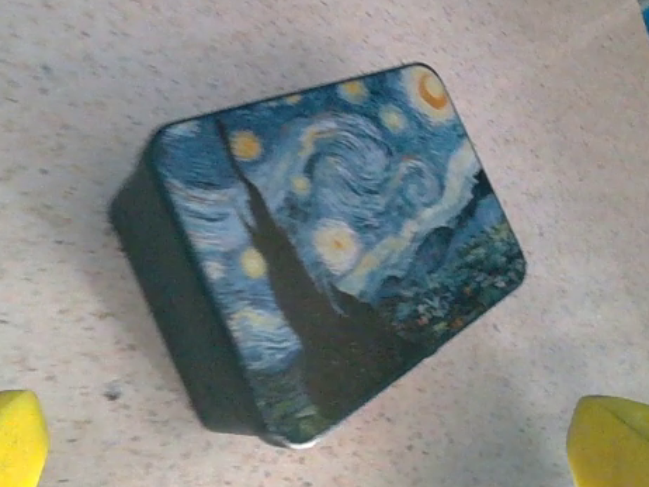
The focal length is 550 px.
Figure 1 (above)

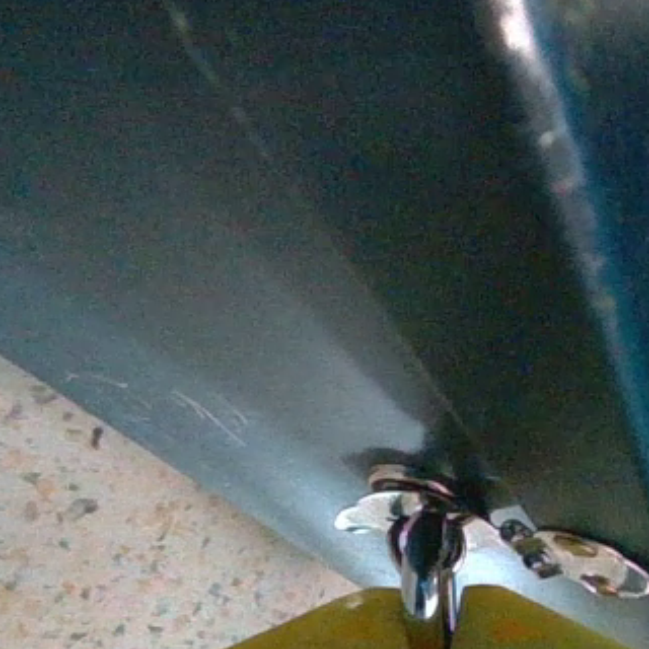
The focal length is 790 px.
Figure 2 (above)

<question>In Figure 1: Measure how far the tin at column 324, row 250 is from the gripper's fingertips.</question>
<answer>133 mm</answer>
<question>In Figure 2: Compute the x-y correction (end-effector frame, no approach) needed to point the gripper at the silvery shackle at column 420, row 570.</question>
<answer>left by 1 mm / up by 14 mm</answer>
